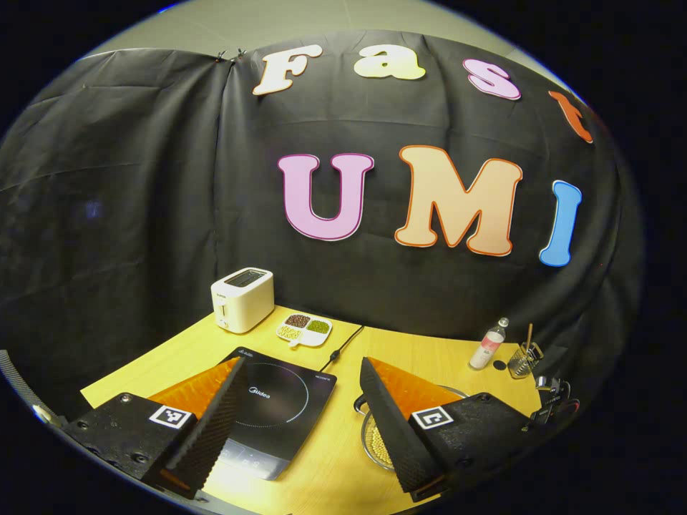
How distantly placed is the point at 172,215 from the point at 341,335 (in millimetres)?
724

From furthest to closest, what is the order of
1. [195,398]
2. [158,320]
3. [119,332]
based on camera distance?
1. [158,320]
2. [119,332]
3. [195,398]

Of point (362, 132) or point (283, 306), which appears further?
point (283, 306)

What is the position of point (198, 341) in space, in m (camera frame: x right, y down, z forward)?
(-0.392, 0.269, 0.499)

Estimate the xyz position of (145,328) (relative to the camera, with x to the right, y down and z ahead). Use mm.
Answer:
(-680, 289, 538)

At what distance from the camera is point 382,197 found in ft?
1.884

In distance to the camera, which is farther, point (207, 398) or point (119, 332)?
point (119, 332)

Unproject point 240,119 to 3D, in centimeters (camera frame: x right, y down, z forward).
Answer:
(-34.7, -57.8, 62.4)

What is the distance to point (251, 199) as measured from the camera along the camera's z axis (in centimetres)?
69.9

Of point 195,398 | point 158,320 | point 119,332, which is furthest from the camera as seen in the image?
point 158,320

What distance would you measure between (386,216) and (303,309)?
0.446 m

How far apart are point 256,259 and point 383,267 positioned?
0.434 m

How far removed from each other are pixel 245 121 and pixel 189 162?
0.263 m

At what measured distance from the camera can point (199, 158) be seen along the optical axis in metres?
0.646

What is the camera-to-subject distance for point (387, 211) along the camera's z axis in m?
0.583

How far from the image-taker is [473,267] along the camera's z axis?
0.558 meters

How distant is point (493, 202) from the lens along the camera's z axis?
0.479 metres

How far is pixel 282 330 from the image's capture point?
0.625m

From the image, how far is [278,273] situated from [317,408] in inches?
20.41

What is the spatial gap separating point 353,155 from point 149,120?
2.327 feet

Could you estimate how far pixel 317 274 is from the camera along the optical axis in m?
0.707

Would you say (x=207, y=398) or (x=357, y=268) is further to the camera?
(x=357, y=268)

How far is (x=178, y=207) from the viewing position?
0.623 meters
